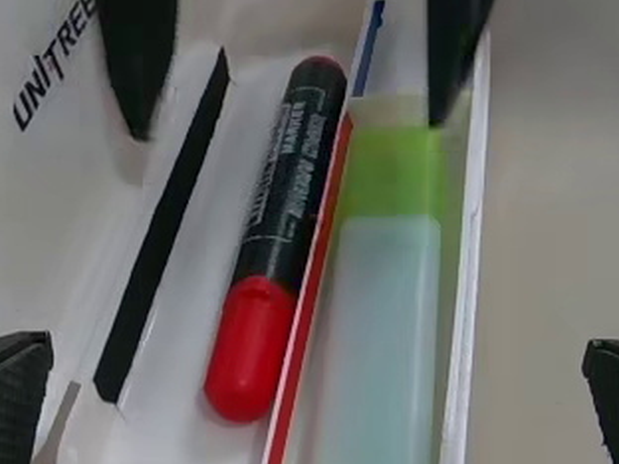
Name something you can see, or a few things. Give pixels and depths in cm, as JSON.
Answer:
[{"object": "chunky pale mint marker", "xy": [379, 330], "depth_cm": 18.0}, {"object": "slim black-barrelled red marker", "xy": [274, 232], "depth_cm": 20.0}]

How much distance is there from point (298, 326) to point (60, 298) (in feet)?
0.19

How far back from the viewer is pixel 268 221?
0.666ft

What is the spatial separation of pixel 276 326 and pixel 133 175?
65mm

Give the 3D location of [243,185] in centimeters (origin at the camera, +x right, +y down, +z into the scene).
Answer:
(-2.0, -1.3, 23.3)

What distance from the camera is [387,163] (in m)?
0.21

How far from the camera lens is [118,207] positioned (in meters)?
0.21

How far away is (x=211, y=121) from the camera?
0.25m

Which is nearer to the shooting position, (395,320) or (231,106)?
(395,320)

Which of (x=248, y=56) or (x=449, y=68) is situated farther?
(x=248, y=56)

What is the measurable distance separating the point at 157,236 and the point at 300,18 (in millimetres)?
101

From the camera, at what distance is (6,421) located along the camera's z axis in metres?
0.08

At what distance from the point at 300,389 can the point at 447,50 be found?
0.08 meters

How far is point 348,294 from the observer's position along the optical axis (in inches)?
7.42

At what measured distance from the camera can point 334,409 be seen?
0.17 m

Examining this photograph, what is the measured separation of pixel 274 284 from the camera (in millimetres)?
190

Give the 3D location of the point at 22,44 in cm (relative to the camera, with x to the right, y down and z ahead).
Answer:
(-6.1, -4.0, 16.6)
